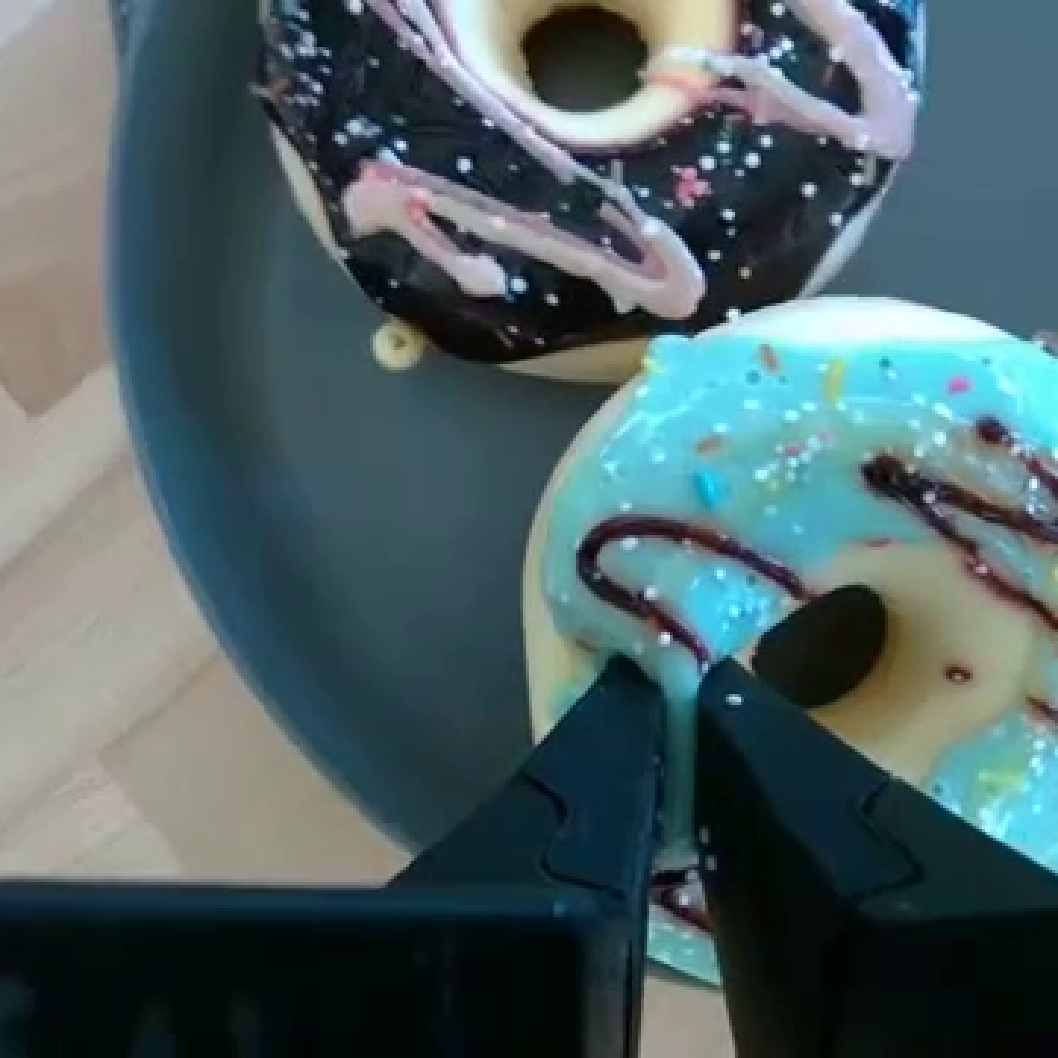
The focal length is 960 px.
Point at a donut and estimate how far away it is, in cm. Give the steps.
Position in the image: (548, 233)
Endpoints: (292, 191), (886, 191)
Size in pixels = 886 - 292 = 594 px
Physical size: about 7.0 cm
Distance = focal length * physical size / size in pixels = 960 * 7.0 / 594 = 11.3 cm
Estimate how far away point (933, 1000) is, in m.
0.045
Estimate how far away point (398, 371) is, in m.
0.134
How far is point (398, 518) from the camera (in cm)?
13.3
